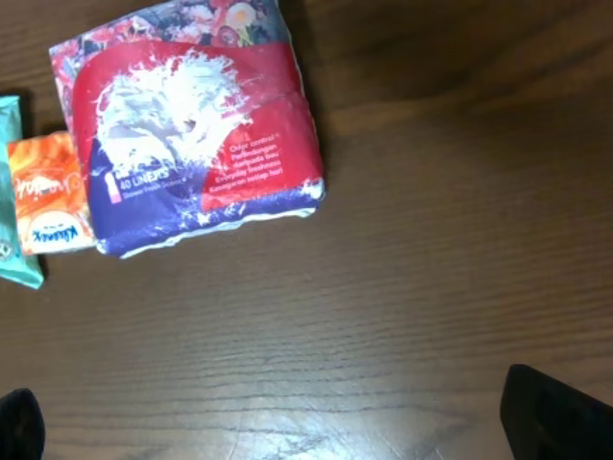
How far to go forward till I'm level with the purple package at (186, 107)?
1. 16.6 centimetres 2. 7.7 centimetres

1

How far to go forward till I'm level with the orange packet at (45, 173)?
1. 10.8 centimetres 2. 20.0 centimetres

2

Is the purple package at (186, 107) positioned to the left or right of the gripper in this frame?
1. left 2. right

1

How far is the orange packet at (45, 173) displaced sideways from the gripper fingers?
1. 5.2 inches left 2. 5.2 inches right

1

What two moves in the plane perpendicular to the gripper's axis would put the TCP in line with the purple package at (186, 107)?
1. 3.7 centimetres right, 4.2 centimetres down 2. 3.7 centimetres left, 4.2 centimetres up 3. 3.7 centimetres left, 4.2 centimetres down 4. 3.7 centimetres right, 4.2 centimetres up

2

